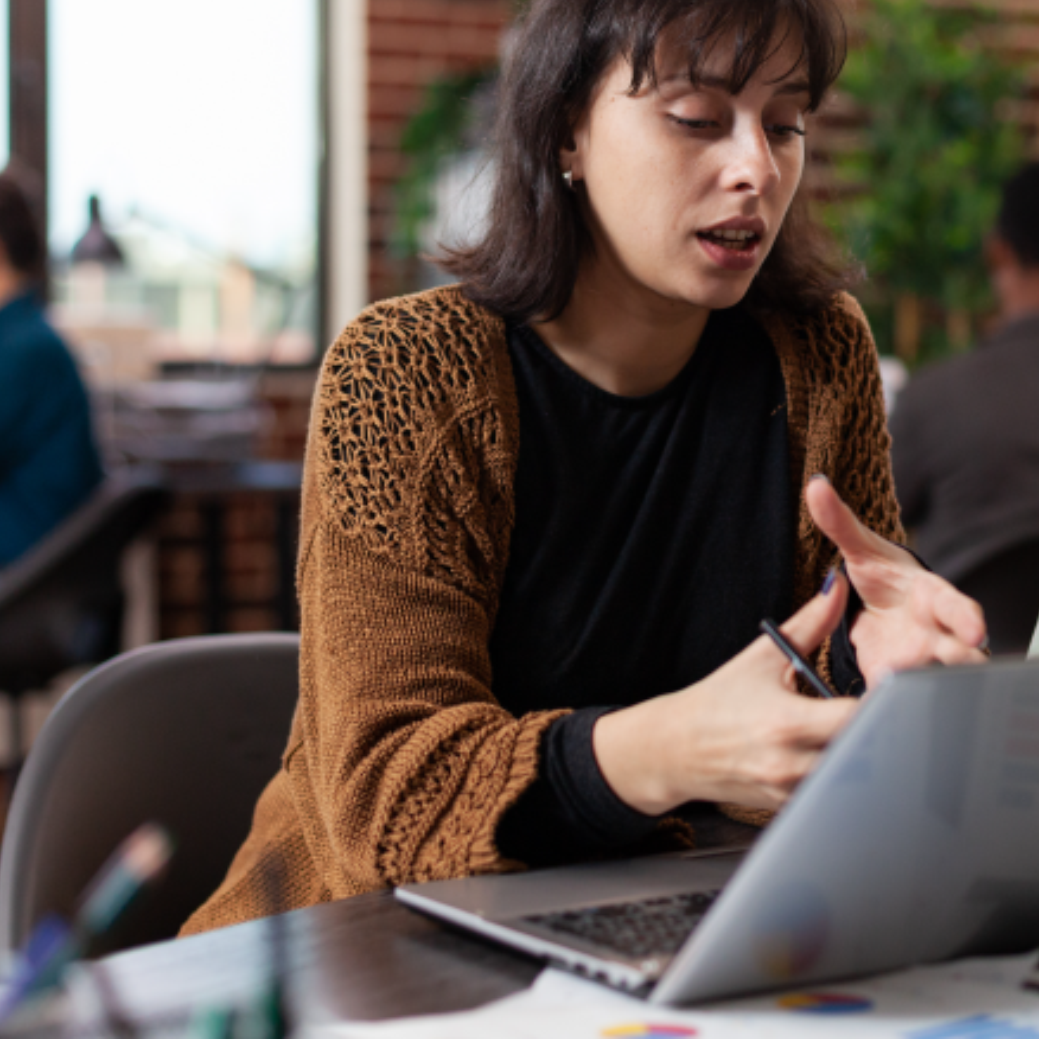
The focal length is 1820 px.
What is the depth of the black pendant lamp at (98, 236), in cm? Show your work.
Edges: (95, 194), (95, 262)
Real span ≈ 18.2 cm
Span in the image = 262 − 194 = 68 px
Depth = focal length × real span ÷ span in the image = 1820 × 18.2 ÷ 68 = 487.1 cm
